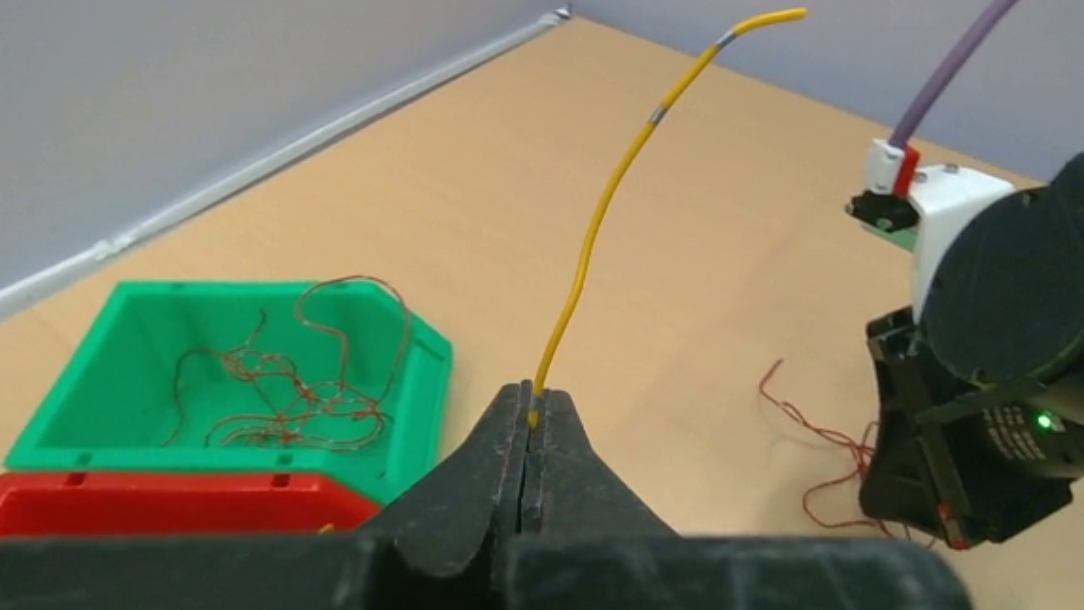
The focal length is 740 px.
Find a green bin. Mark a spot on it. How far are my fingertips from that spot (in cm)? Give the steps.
Where the fingertips would meet: at (537, 401), depth ≈ 14.9 cm
Green bin: at (72, 425), depth ≈ 35.4 cm
Ahead = object depth - fingertip depth = 35.4 - 14.9 = 20.5 cm
Right of the fingertips ≈ -23.3 cm
Down from the fingertips ≈ 3.5 cm
Distance = sqrt(ahead^2 + right^2 + down^2) = sqrt(20.5^2 + (-23.3)^2 + 3.5^2) = 31.2 cm
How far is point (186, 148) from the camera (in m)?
0.57
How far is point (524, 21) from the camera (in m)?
0.81
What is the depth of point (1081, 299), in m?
0.18
